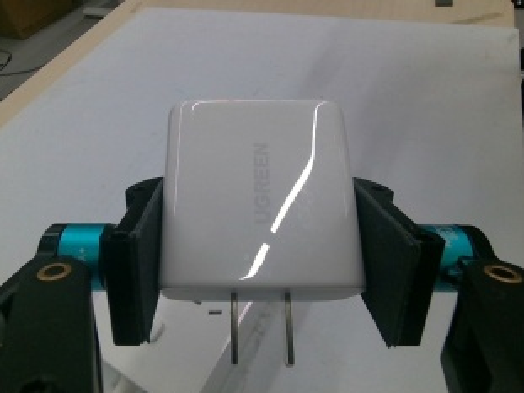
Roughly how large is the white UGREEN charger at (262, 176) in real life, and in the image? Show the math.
Actual size ~ 5.6 cm
Edge pixels: (261, 298), (264, 101)
Size in the image = sqrt((264 - 261)**2 + (298 - 101)**2) = 197 px
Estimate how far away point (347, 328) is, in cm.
22.1
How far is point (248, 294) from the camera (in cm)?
9.1
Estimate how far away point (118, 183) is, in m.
0.332
